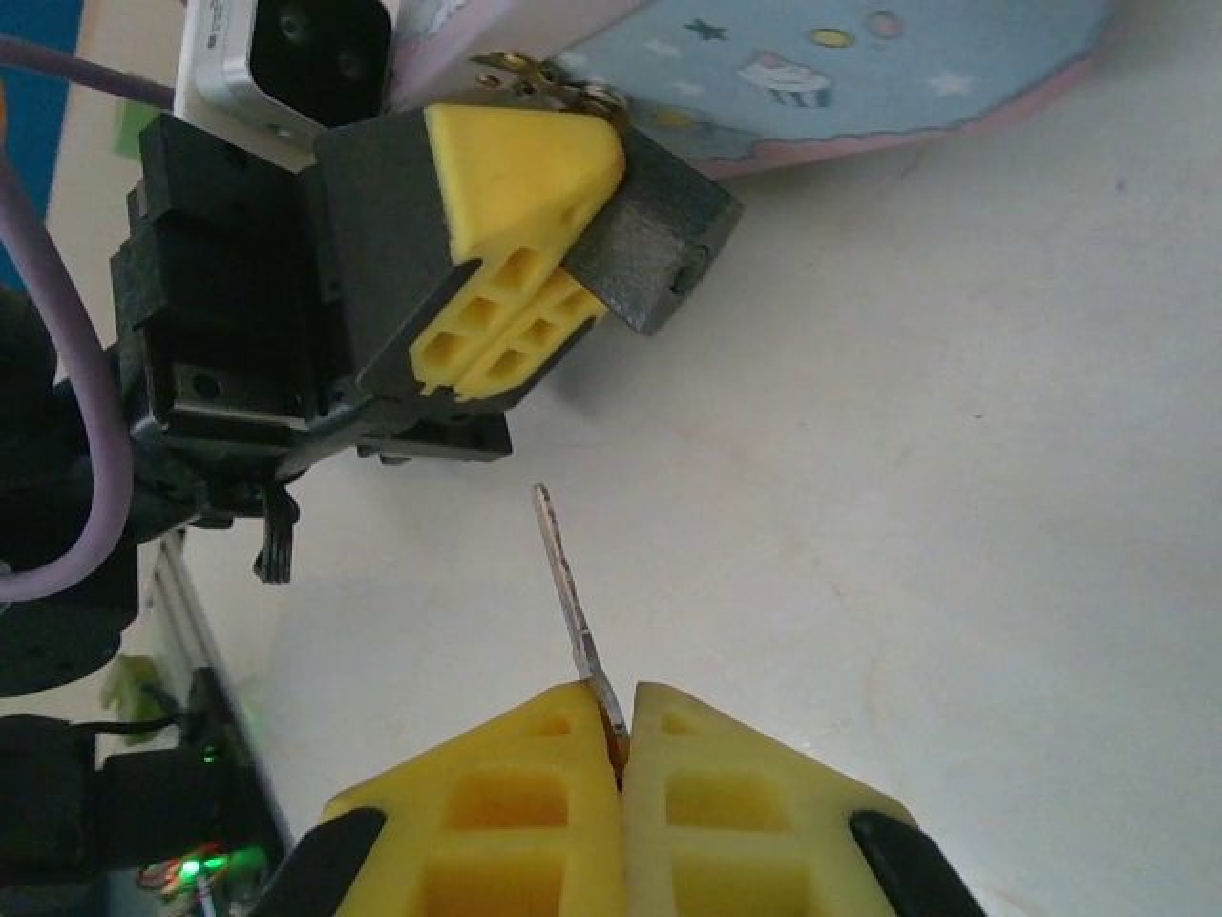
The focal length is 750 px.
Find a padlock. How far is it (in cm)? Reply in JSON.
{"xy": [659, 228], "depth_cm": 14.9}
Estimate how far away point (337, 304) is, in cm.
16.5
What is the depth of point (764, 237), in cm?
19.7
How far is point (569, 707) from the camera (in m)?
0.084
